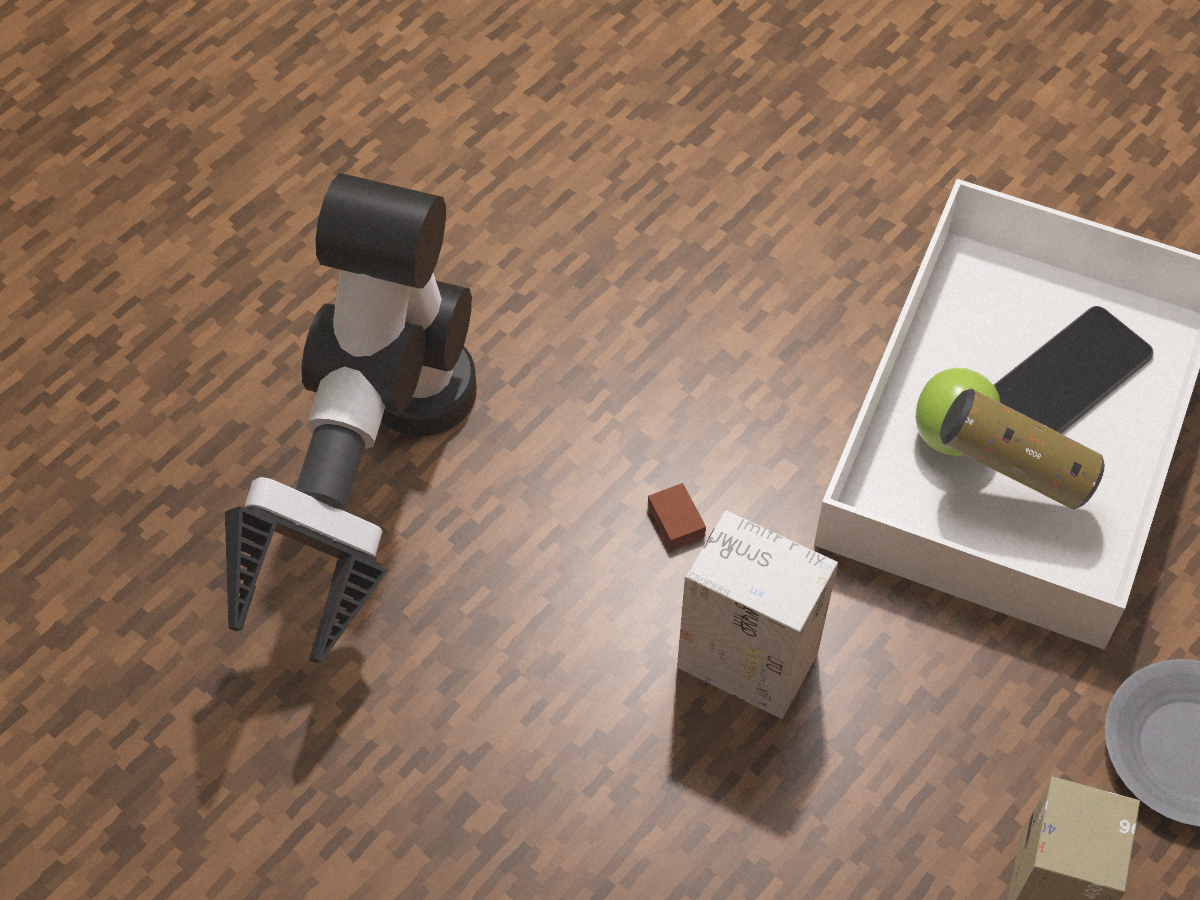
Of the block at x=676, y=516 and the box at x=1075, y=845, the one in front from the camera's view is the box.
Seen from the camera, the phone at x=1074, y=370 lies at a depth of 1.8 metres.
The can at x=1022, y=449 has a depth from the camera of 1.6 metres.
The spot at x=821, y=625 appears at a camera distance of 1.6 metres.
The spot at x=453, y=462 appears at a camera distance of 1.8 metres.
